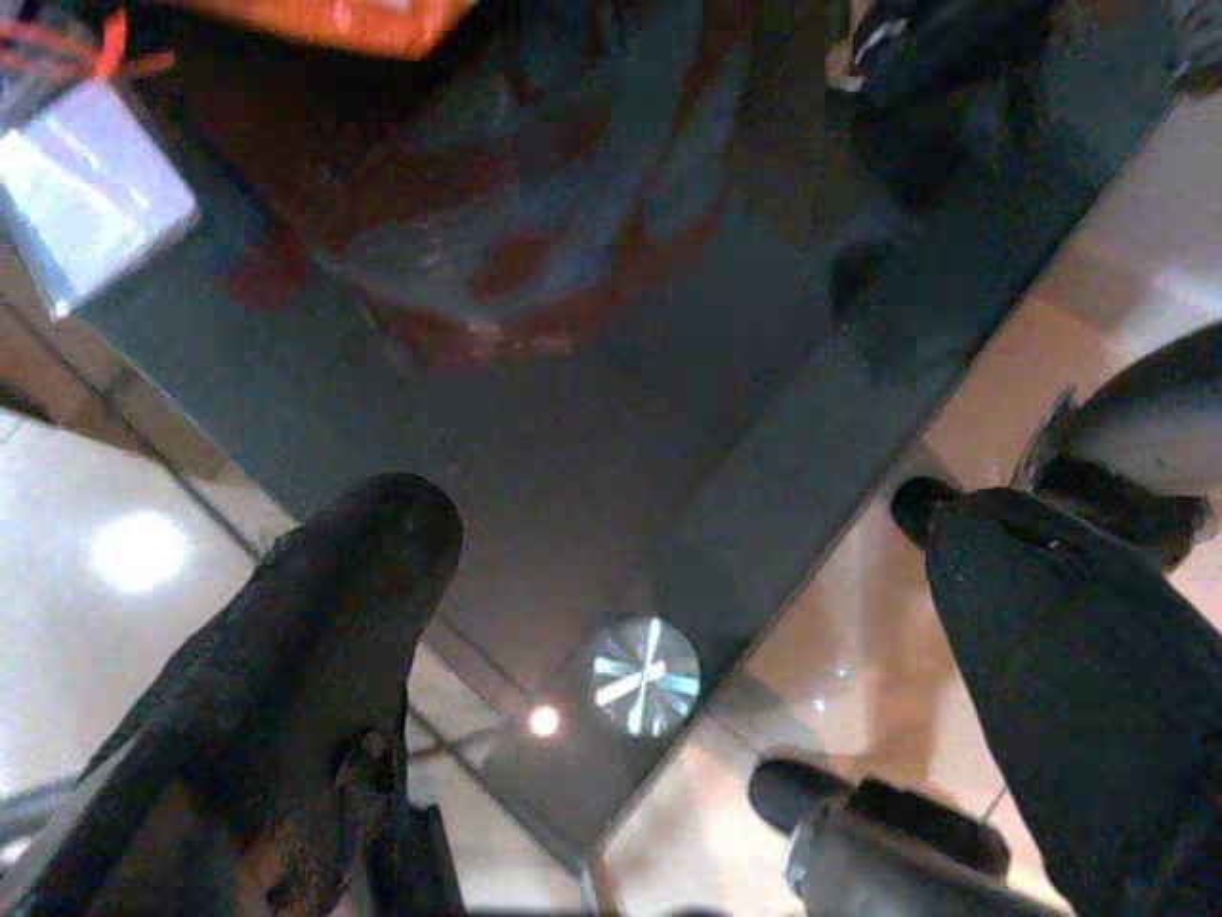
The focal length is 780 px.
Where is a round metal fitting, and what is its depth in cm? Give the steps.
Position in the image: (646, 673)
Edges: (644, 618), (644, 738)
Size in the image = 738 - 618 = 120 px
Physical size ≈ 3.2 cm
Distance from the camera = focal length × physical size / size in the image = 780 × 3.2 / 120 = 20.8 cm
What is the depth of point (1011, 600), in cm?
8.3
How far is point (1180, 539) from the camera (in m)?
0.418
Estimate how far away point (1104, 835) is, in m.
0.067
